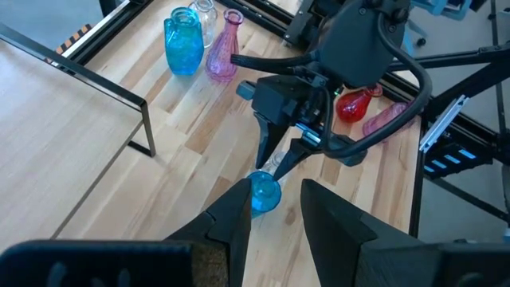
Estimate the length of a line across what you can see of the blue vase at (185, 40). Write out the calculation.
Physical size ≈ 6.5 cm
Edge pixels: (165, 41), (202, 40)
Apparent size = sqrt((202 - 165)^2 + (41 - 40)^2) = 37 px
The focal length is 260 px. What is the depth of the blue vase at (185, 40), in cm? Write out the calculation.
Distance from the camera = focal length * physical size / apparent size = 260 * 6.5 / 37 = 45.7 cm
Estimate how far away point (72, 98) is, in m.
0.306
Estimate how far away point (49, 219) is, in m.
0.254
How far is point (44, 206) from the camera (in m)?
0.257
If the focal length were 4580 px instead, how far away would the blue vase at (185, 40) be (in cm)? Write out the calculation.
Distance from the camera = focal length * physical size / apparent size = 4580 * 6.5 / 37 = 804.6 cm
